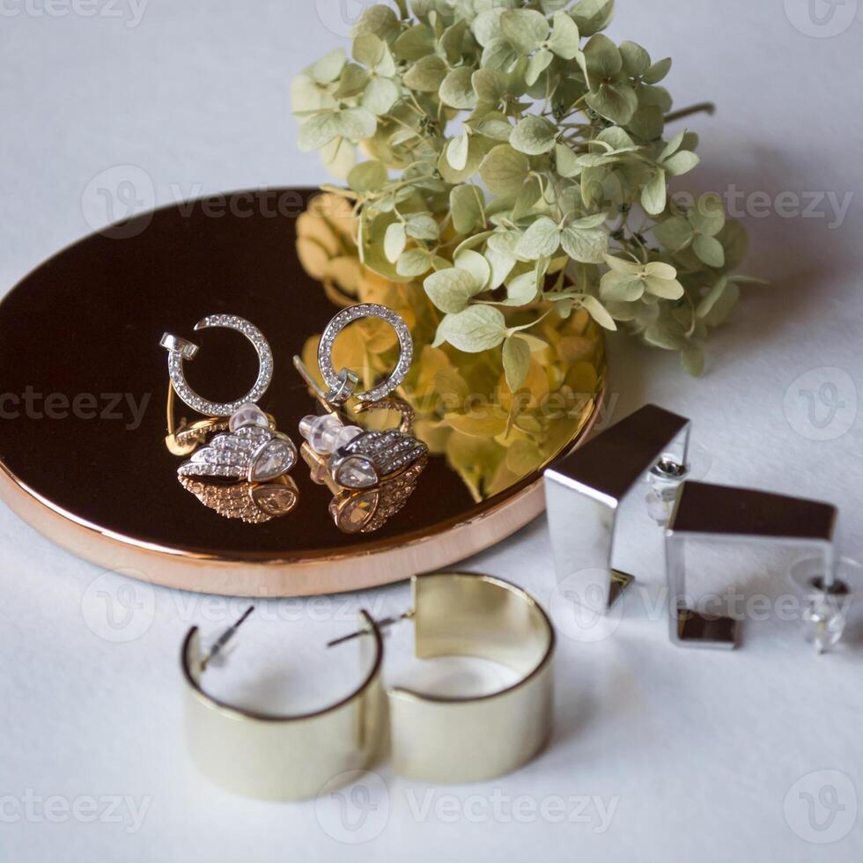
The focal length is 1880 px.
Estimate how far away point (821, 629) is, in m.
0.261
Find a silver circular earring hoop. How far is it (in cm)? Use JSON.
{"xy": [191, 351], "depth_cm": 29.4}
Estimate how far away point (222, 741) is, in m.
0.241
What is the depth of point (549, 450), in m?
0.286
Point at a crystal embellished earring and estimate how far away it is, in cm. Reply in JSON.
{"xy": [356, 442], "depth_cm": 28.0}
